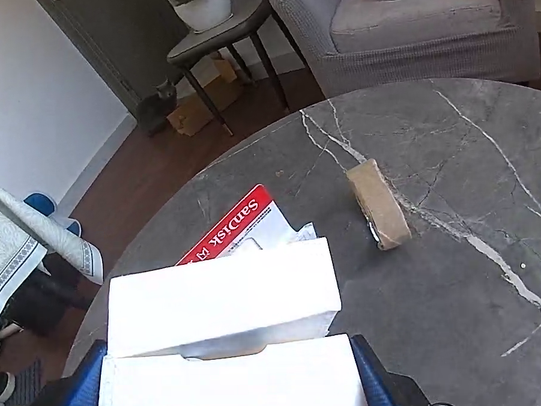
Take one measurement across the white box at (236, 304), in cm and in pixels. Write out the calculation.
Actual span ~ 7.3 cm
Opposite edges: (107, 330), (337, 284)
Span in the image = sqrt((337 - 107)**2 + (330 - 284)**2) = 235 px
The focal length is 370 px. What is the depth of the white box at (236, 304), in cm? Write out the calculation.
Depth = focal length * actual span / span in the image = 370 * 7.3 / 235 = 11.5 cm
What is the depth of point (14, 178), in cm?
180.1
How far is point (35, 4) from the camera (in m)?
1.716
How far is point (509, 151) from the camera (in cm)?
18.4
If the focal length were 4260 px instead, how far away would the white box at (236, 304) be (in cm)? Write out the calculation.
Depth = focal length * actual span / span in the image = 4260 * 7.3 / 235 = 132.3 cm
